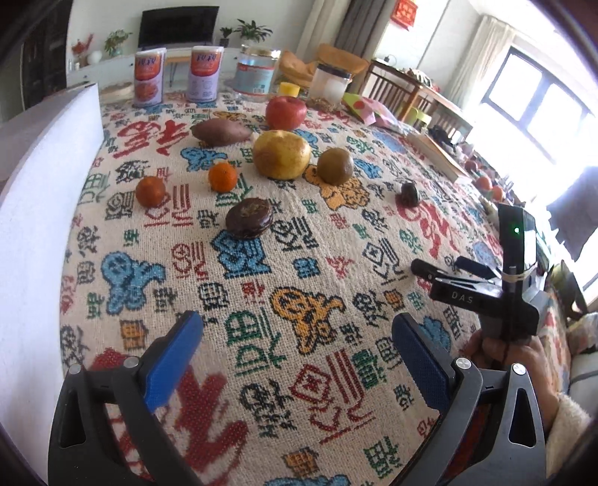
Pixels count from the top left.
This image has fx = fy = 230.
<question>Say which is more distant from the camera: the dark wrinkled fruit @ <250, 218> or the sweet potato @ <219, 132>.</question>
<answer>It's the sweet potato.</answer>
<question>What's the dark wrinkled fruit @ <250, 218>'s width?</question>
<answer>It measures about 4.2 centimeters.</answer>
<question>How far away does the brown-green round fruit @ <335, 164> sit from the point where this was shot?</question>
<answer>I'd estimate 26.5 centimeters.</answer>
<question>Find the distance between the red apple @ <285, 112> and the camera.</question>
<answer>Its depth is about 31.3 centimeters.</answer>
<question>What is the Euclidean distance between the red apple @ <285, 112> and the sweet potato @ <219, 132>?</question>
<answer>I get 11.7 centimeters.</answer>
